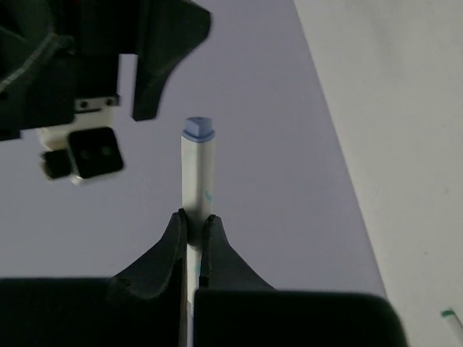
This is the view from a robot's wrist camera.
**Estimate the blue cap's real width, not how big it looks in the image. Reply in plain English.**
Roughly 0.4 inches.

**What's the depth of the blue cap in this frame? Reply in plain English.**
The camera is 4.7 inches from the blue cap.

